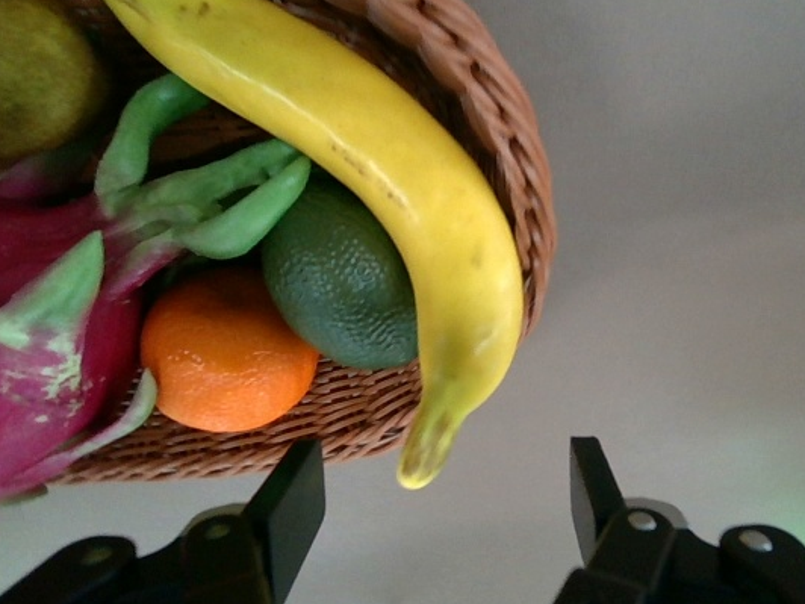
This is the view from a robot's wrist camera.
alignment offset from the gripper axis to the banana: 6.0 cm to the left and 11.6 cm up.
